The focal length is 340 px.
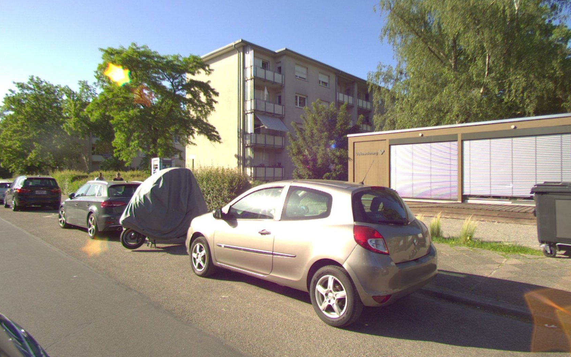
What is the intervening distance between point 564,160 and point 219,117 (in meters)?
25.2

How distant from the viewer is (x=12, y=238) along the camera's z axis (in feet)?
28.4

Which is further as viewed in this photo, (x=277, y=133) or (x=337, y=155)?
(x=277, y=133)

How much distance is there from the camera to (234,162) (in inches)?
1130

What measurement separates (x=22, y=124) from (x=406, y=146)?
56.2 meters

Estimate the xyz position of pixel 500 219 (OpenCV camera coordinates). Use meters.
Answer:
(5.83, 1.06, 9.08)

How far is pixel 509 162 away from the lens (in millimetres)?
10679

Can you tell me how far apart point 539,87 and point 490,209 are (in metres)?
12.9

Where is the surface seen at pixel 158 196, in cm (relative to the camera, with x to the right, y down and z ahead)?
(-266, 37, 719)

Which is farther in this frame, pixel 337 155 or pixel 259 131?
pixel 259 131

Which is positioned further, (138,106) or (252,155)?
(252,155)

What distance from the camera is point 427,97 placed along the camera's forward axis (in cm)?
1767

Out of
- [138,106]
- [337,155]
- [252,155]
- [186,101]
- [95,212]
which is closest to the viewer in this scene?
[95,212]

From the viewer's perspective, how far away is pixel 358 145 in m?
14.6

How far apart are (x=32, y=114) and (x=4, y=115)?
15.6 m

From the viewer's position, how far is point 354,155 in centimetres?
1475

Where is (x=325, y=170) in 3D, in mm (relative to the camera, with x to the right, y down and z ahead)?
(1906, -365, 16233)

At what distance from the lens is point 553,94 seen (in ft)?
56.5

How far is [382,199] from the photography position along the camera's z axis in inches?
148

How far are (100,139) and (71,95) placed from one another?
21.9 ft

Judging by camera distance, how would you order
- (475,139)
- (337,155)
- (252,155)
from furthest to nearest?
(252,155) → (337,155) → (475,139)

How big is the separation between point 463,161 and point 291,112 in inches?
795

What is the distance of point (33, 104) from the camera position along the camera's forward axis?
5496 cm
